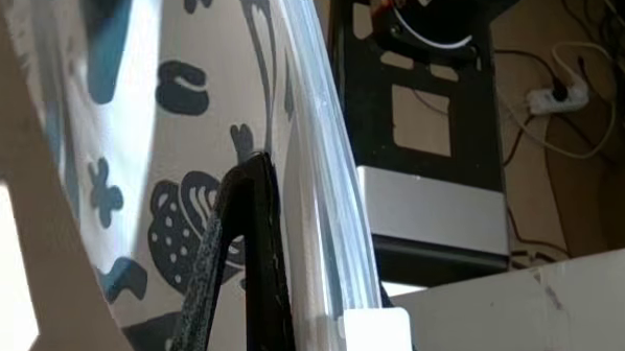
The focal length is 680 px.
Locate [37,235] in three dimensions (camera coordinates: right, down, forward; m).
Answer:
(-0.102, 0.022, 0.238)

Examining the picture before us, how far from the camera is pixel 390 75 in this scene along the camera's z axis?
0.554 m

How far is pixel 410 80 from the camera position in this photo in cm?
56.3

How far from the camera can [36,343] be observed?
8.88 inches

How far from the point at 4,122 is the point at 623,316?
0.837 feet

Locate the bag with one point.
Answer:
[151,77]

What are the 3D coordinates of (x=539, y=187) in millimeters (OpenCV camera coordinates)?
(464, 27, 1503)

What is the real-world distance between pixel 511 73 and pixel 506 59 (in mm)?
35

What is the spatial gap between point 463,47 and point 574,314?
0.316m

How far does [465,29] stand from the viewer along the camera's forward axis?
55.0 centimetres

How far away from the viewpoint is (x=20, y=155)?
0.797ft

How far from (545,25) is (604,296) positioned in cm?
148.5

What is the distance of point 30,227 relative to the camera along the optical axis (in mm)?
237

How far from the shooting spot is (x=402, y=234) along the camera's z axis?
1.637ft

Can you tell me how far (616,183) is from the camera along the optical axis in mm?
1600
